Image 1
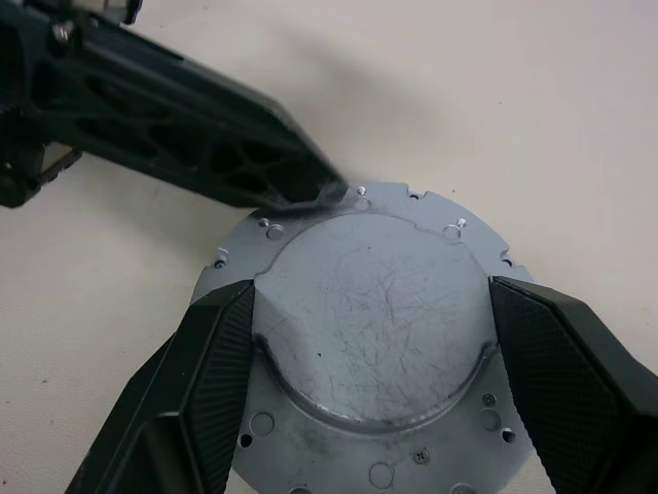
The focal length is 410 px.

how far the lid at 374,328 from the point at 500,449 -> 0.035 m
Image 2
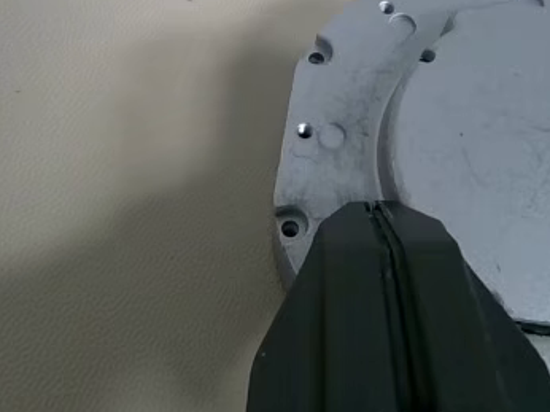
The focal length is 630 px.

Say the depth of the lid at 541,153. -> 0.104 m
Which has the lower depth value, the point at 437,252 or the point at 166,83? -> The point at 437,252
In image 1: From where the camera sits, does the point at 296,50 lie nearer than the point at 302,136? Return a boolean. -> False
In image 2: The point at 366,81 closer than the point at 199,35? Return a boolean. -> True
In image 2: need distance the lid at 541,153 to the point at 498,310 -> 0.046 m
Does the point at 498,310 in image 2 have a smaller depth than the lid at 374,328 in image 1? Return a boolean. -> True
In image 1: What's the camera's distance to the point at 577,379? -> 0.064 m
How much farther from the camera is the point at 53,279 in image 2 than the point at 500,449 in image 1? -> 0.029 m
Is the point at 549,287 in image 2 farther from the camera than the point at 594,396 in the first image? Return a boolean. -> True
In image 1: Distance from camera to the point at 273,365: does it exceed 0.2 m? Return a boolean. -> False
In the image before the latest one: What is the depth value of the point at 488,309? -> 0.095 m
